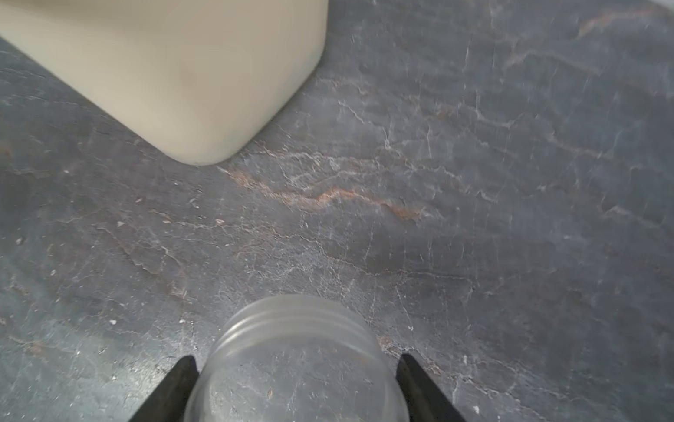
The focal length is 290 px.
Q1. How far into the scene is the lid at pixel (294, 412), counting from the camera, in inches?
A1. 3.1

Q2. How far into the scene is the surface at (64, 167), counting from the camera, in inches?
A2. 9.5

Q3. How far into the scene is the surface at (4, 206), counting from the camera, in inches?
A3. 9.1

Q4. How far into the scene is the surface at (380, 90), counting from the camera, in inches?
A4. 10.7

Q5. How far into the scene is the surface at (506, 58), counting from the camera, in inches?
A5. 11.1

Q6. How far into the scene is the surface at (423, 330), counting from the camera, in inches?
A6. 8.9

